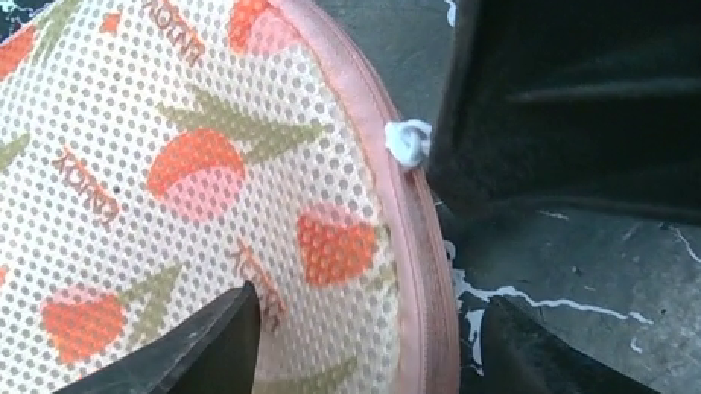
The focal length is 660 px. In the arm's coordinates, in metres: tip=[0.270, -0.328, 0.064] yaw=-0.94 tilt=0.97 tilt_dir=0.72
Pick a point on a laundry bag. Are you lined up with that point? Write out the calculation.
Laundry bag: at (169, 154)
Spot straight below the gripper: (365, 311)
Gap right in the image ~ -0.049 m
Gap up in the image ~ 0.037 m
Image right, in the arm's axes = (cos(yaw), sin(yaw)) = (cos(-0.94), sin(-0.94)) = (0.590, -0.808)
Image up, in the arm's axes = (-sin(yaw), cos(yaw)) = (0.808, 0.590)
Move = gap right * image right + gap up * image up = -0.049 * (0.590, -0.808) + 0.037 * (0.808, 0.590) = (0.001, 0.061) m
Goal = tip + move = (0.270, -0.328) + (0.001, 0.061) = (0.271, -0.267) m
Length of the move = sqrt(0.001**2 + 0.061**2) = 0.061 m
Lined up (within 0.02 m)? 0.061 >= 0.02, so no
